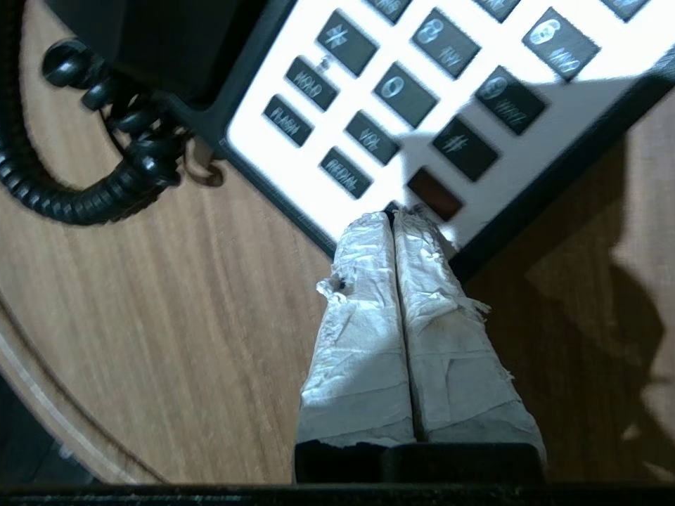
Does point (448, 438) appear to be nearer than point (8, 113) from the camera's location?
Yes

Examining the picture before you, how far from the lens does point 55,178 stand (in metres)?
0.204

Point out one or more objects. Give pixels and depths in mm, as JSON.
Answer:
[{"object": "keypad", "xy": [434, 92], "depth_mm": 109}]

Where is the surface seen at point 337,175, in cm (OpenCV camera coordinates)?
(0.0, -2.2, 12.6)

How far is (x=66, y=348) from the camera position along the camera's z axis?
22.1 cm

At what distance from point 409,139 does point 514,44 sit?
0.104ft

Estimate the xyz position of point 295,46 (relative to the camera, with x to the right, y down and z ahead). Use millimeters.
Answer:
(-11, -54, 119)

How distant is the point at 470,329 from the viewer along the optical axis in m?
0.087

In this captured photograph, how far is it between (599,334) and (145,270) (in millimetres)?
179

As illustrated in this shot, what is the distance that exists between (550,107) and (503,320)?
0.079 metres

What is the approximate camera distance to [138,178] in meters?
0.172

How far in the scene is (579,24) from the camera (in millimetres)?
94

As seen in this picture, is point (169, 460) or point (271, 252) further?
point (169, 460)

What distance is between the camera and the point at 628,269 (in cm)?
14.0

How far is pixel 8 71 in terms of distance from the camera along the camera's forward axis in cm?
19.6

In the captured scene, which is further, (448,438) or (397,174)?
(397,174)

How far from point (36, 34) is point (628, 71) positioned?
0.724 feet

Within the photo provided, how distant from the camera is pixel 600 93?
0.096 m
